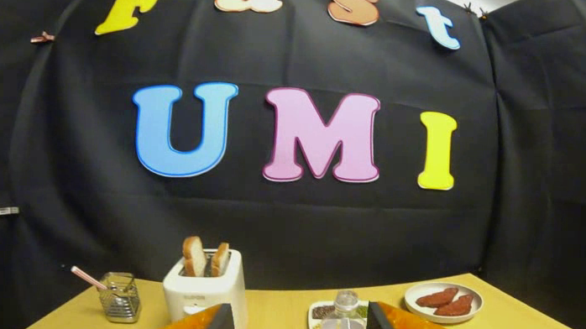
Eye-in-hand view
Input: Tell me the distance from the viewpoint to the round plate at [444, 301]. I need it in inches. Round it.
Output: 19 inches
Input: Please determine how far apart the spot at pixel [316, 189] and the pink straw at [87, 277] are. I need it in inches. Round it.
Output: 25 inches
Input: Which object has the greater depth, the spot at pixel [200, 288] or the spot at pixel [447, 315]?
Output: the spot at pixel [447, 315]
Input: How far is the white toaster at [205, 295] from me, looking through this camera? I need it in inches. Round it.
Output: 14 inches
